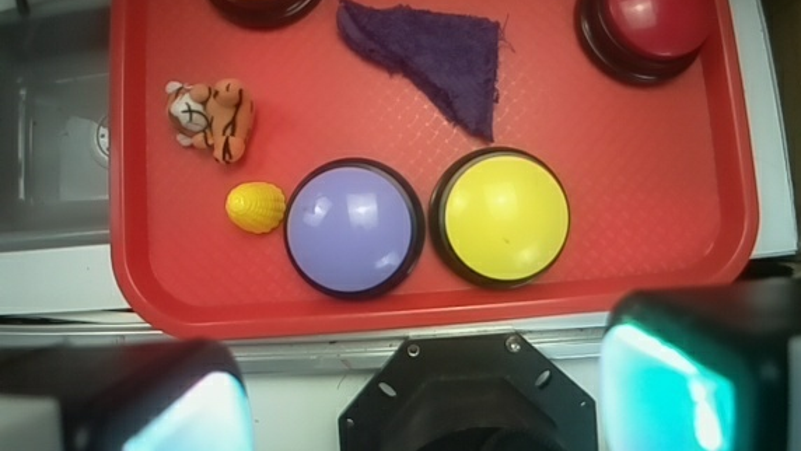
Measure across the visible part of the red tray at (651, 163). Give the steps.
Real size: about 41.1 cm
Opposite edges: (112, 119), (738, 73)
Size in pixels = sqrt((738 - 112)^2 + (119 - 73)^2) = 628 px
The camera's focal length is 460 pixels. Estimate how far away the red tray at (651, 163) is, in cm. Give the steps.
Depth = focal length * real size / size in pixels = 460 * 41.1 / 628 = 30.1 cm
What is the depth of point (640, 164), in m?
0.303
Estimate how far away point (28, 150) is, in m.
0.305
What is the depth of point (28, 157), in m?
0.305
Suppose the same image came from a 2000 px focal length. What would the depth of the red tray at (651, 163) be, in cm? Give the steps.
Depth = focal length * real size / size in pixels = 2000 * 41.1 / 628 = 130.9 cm
